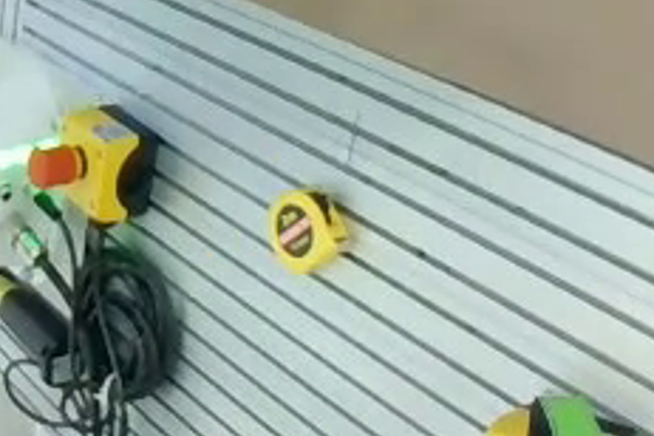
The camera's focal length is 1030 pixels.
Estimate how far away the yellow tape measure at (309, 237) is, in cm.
75.6
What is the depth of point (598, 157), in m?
0.569
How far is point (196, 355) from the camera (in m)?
0.890
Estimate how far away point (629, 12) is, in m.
0.399
